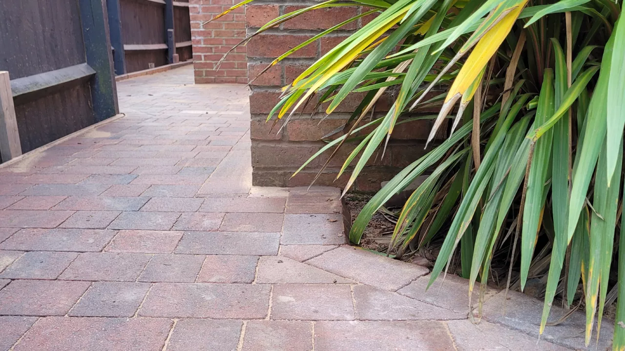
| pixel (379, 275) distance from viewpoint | 151 centimetres |
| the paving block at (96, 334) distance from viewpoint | 131 centimetres |
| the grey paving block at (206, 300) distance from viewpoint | 142 centimetres |
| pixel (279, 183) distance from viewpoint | 209 centimetres |
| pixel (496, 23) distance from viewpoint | 113 centimetres |
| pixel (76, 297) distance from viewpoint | 143 centimetres |
